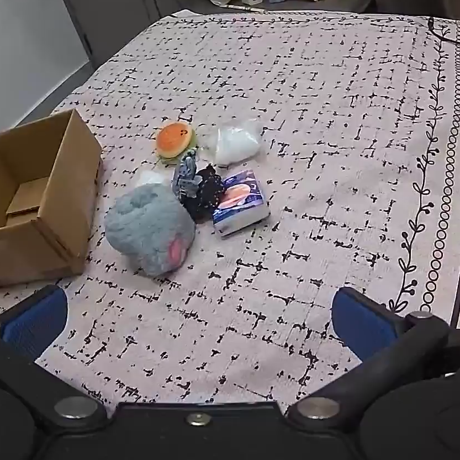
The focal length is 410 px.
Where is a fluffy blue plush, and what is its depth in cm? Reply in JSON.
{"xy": [148, 225], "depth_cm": 37.4}
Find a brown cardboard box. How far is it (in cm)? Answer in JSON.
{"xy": [10, 197], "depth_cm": 56.8}
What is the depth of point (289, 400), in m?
0.281
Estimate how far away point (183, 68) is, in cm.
70.4
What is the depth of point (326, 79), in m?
0.563
